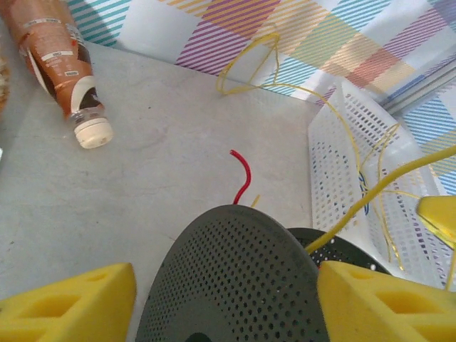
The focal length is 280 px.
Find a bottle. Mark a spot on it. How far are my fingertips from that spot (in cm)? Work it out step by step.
Where the fingertips would meet: at (226, 277), depth ≈ 9.3 cm
Bottle: at (41, 25), depth ≈ 24.5 cm
Forward = object depth - fingertip depth = 24.5 - 9.3 = 15.2 cm
Right of the fingertips ≈ -16.2 cm
Down from the fingertips ≈ -16.5 cm
Total distance = √(forward² + right² + down²) = √(15.2² + (-16.2)² + (-16.5)²) = 27.7 cm
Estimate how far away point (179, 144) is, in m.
0.35
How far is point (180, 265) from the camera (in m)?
0.21
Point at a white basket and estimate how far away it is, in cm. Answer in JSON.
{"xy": [336, 184], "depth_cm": 38.7}
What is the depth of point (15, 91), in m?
0.26
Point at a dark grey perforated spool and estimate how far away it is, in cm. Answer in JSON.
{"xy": [236, 278], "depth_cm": 17.1}
